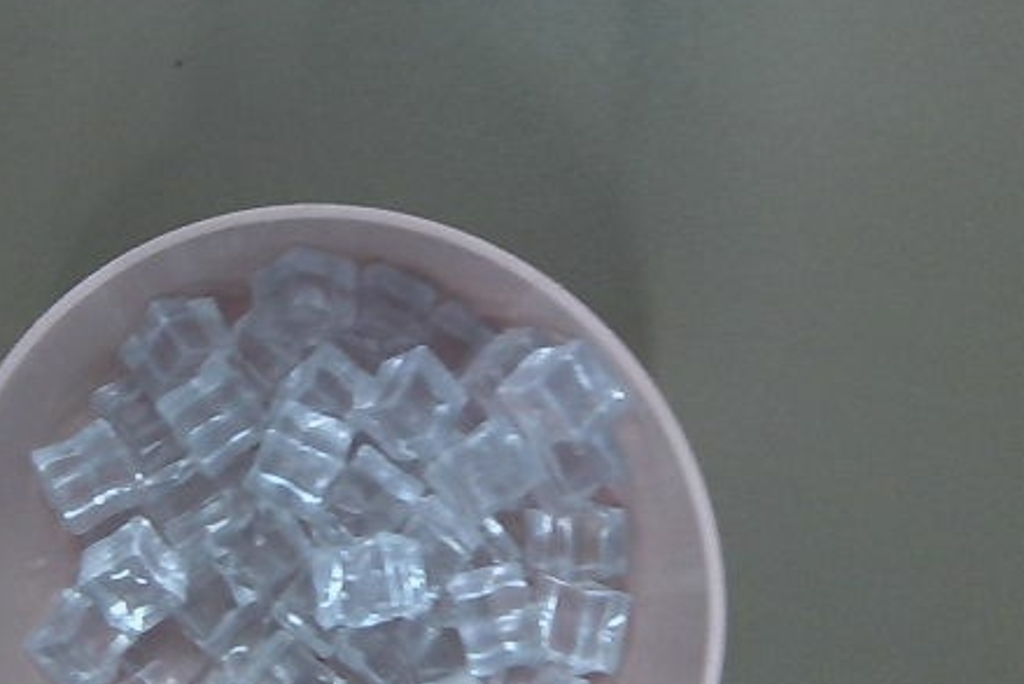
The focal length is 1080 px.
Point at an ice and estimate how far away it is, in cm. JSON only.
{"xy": [89, 470], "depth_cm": 30.7}
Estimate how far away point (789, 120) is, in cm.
34.9
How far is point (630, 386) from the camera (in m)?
0.27
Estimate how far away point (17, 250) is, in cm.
36.8
